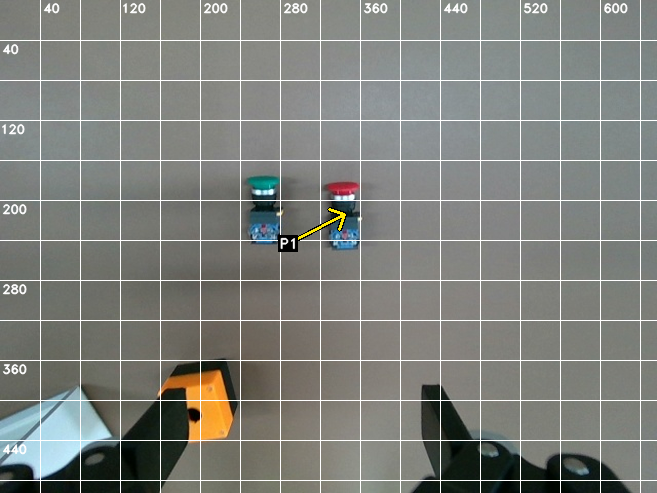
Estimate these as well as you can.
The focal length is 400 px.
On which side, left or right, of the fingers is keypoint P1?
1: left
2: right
2
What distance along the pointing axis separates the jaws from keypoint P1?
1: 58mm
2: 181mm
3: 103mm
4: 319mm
4
